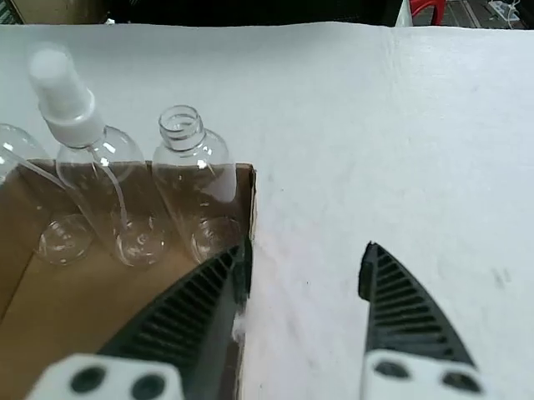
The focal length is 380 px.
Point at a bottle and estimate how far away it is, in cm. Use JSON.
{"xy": [193, 166], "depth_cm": 18.3}
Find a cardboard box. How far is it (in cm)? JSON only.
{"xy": [60, 312], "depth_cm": 23.8}
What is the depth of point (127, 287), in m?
0.25
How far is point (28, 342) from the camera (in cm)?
22.8
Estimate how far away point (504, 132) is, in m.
0.31
